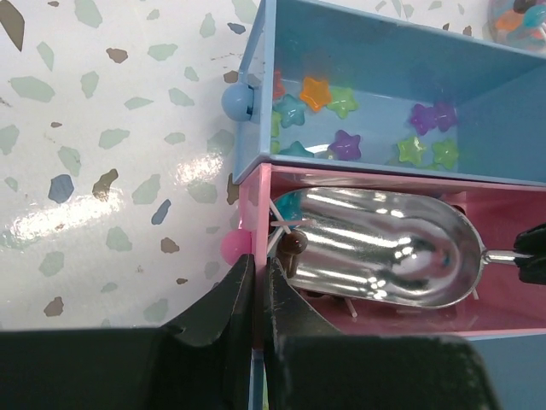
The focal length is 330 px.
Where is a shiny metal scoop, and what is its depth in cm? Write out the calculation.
Position in the image: (406, 249)
Opposite edges: (394, 303), (409, 194)
Apparent size = √((409 - 394)² + (303 - 194)²) = 110 px
Physical size ≈ 5.6 cm
Distance from the camera = focal length · physical size / apparent size = 330 · 5.6 / 110 = 16.8 cm
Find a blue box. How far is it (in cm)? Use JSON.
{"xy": [397, 64], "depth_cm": 19.4}
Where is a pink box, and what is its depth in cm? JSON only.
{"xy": [508, 307], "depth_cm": 19.3}
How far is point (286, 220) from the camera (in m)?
0.171
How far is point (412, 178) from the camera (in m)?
0.153
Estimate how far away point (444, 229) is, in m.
0.167
